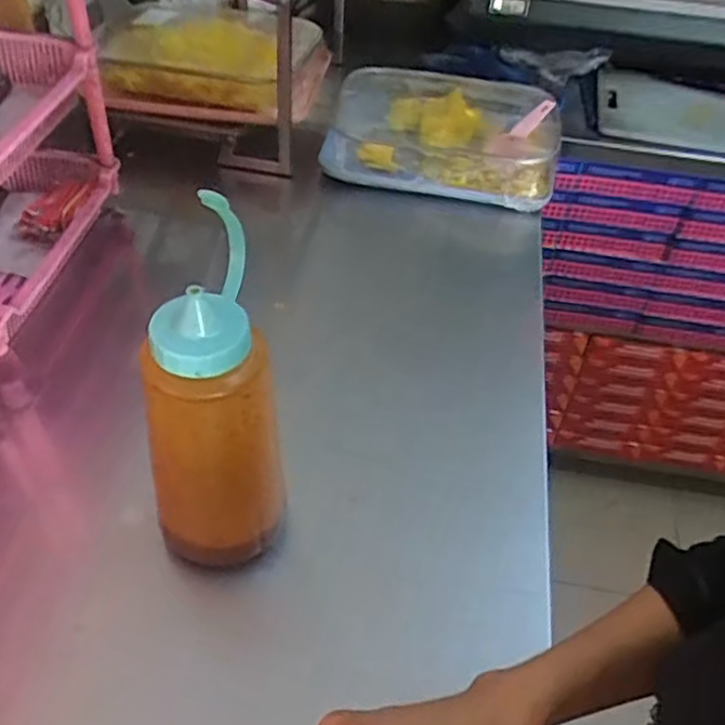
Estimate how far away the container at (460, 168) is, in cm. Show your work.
Endpoints: (333, 117), (559, 155)
True size ≈ 30.3 cm
Size in the image = √((559 − 333)² + (155 − 117)²) = 229 px
Focal length ≈ 720 px
Distance = focal length × true size ÷ size in the image = 720 × 30.3 ÷ 229 = 95.3 cm
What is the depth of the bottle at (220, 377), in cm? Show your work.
Endpoints: (198, 190), (244, 564)
True size ≈ 25.0 cm
Size in the image = √((244 − 198)² + (564 − 190)²) = 377 px
Distance = focal length × true size ÷ size in the image = 720 × 25.0 ÷ 377 = 47.7 cm
